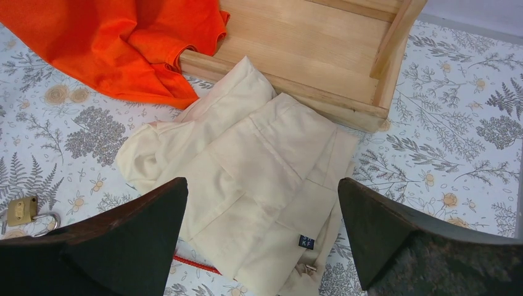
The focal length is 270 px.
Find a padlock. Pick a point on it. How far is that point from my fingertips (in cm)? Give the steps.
Where the fingertips would meet: pixel (262, 183), depth ≈ 14.9 cm
Padlock: pixel (21, 210), depth ≈ 37.1 cm
Ahead = object depth - fingertip depth = 37.1 - 14.9 = 22.2 cm
Right of the fingertips ≈ -34.1 cm
Down from the fingertips ≈ 6.6 cm
Straight-line distance = sqrt(ahead^2 + right^2 + down^2) = sqrt(22.2^2 + (-34.1)^2 + 6.6^2) = 41.2 cm
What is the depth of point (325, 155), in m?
0.354
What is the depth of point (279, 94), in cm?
37.1
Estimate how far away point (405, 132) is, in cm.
40.6
